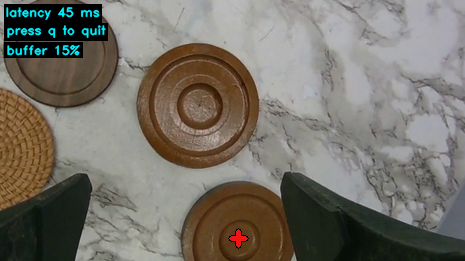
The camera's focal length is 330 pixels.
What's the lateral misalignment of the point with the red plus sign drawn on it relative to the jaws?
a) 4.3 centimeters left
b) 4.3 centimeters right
b)
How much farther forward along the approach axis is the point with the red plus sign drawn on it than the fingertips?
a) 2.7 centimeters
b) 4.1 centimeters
b)
